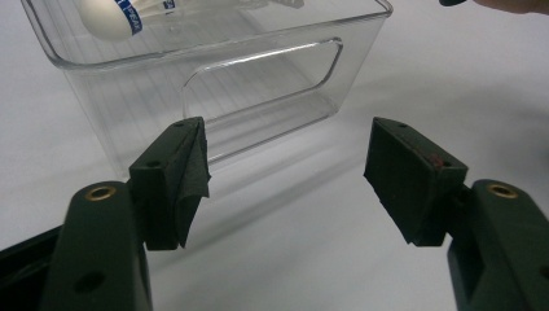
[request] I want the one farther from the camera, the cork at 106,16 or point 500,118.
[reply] point 500,118
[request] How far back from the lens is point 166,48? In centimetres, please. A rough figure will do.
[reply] 21
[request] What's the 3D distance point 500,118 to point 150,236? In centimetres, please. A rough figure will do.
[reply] 30
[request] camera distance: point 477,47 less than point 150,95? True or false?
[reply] False
